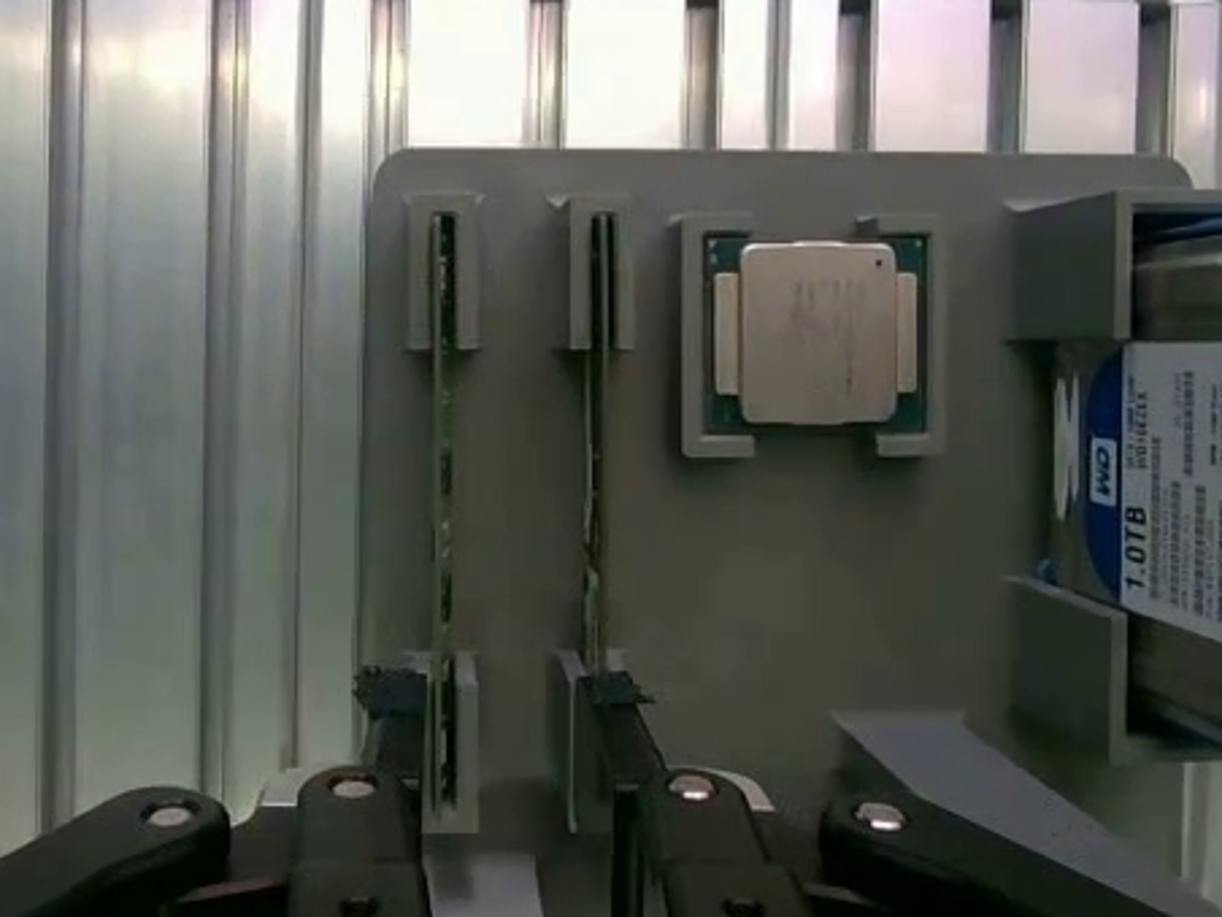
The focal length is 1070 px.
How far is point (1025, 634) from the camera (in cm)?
26.3
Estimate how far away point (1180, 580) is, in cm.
21.8
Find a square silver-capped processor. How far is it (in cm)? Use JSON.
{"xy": [817, 309], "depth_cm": 25.1}
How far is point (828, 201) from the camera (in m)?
0.265
